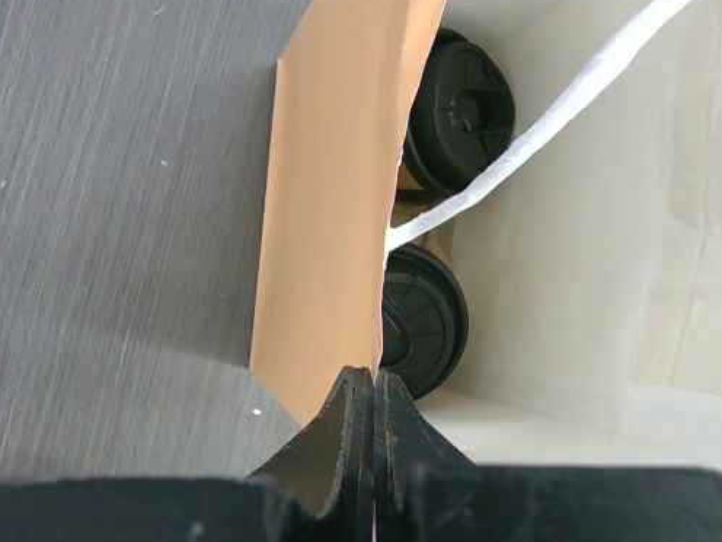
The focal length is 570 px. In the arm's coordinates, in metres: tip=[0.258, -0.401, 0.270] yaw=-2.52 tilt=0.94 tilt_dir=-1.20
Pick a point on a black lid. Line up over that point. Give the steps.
Black lid: pixel (422, 297)
Spot straight below the gripper: (290, 353)
Gap right in the picture: about 0.063 m
Gap up in the picture: about 0.025 m
Picture right, in the arm's axes = (cos(yaw), sin(yaw)) = (cos(-2.52), sin(-2.52)) = (-0.813, -0.582)
Picture up, in the arm's axes = (-sin(yaw), cos(yaw)) = (0.582, -0.813)
Move = gap right * picture right + gap up * picture up = 0.063 * (-0.813, -0.582) + 0.025 * (0.582, -0.813) = (-0.037, -0.057) m
Goal = tip + move = (0.258, -0.401) + (-0.037, -0.057) = (0.221, -0.458) m
Length of the move = sqrt((-0.037)^2 + (-0.057)^2) = 0.068 m
Already lined up (within 0.02 m)? 0.068 >= 0.02, so no
